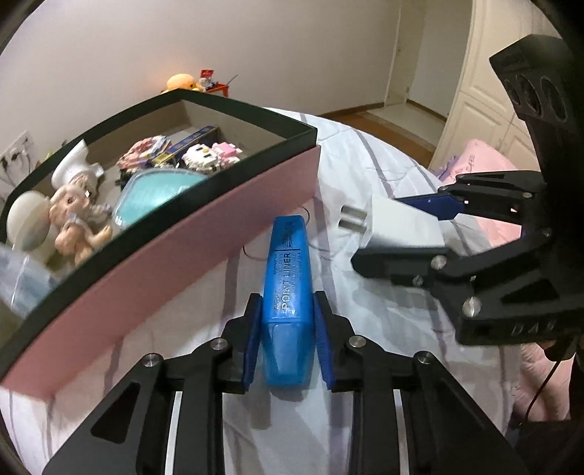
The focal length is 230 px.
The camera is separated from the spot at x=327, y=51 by 141.1 cm.
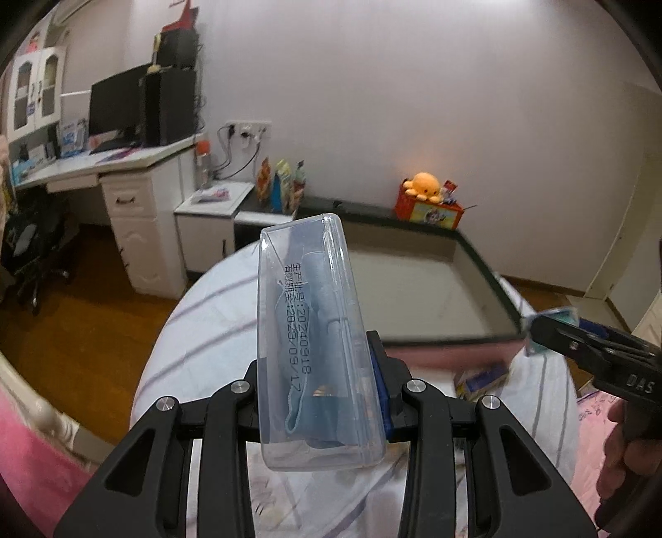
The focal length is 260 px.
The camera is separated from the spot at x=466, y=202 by 134.8 cm.
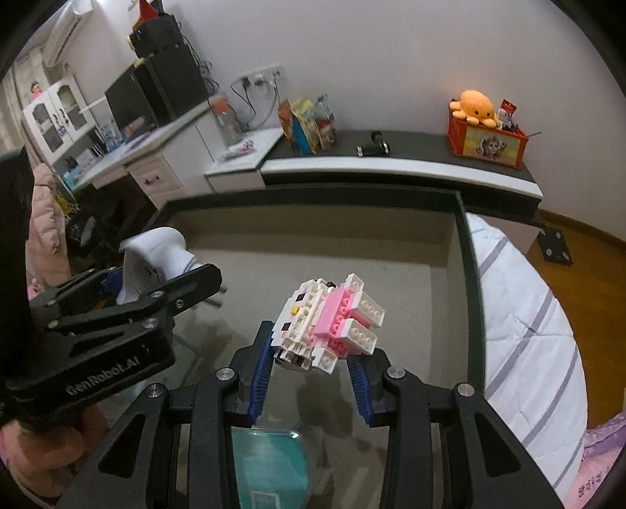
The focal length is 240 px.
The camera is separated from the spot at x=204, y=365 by 16.5 cm.
